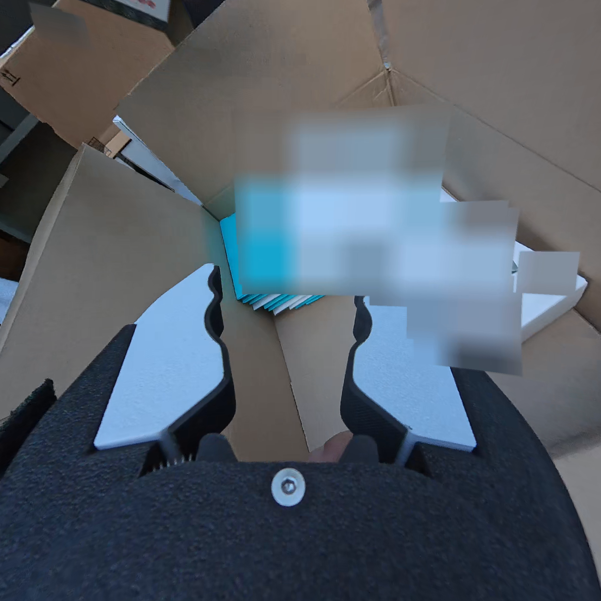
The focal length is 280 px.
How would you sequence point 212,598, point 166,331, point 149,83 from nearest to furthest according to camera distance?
point 212,598 < point 166,331 < point 149,83

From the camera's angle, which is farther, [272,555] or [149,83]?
[149,83]

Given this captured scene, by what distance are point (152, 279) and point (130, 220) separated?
0.088m

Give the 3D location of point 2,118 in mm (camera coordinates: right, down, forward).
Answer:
(-3906, -2402, 3523)

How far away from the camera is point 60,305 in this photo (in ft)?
0.735

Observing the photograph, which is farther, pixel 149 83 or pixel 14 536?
pixel 149 83

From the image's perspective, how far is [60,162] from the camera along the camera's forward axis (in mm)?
2646

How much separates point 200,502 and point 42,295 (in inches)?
10.08

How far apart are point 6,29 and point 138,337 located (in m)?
5.623

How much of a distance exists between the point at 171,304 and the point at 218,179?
0.413 m

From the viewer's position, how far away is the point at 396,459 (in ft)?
0.222

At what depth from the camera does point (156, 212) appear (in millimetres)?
384

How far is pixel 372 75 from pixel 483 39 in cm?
20.2

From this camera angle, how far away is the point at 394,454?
6.8 cm

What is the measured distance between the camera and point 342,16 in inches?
13.86

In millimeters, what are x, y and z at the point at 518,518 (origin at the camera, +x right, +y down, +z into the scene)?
(38, 37, 52)

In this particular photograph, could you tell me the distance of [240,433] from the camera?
28.4 cm

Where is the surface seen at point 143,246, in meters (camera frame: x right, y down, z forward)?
(-0.188, -0.066, 0.331)

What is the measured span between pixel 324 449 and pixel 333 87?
467mm

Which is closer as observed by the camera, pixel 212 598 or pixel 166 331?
pixel 212 598

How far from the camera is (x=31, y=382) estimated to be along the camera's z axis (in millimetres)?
181

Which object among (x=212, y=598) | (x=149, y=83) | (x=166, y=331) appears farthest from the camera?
(x=149, y=83)

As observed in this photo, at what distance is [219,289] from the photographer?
0.122 metres
